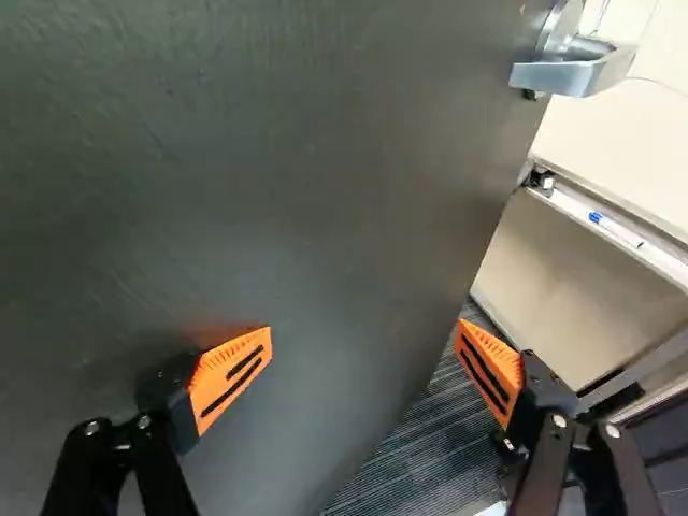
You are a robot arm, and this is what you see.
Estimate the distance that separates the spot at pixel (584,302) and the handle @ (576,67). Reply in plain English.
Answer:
Measured in 3D, the distance from the spot at pixel (584,302) to the handle @ (576,67) is 88.6 cm.
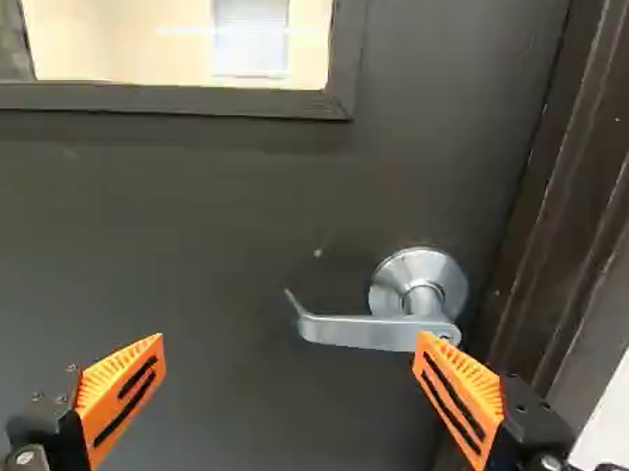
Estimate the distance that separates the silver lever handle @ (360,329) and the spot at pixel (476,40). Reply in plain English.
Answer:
Measured in 3D, the distance from the silver lever handle @ (360,329) to the spot at pixel (476,40) is 21.1 cm.
